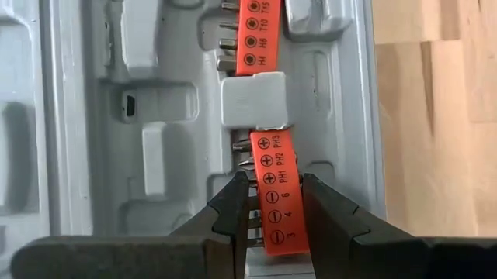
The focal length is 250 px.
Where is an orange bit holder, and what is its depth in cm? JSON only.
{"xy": [276, 171], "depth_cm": 9.1}
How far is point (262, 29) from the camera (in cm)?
9.6
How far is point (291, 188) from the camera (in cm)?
9.0
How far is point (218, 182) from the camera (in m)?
0.105
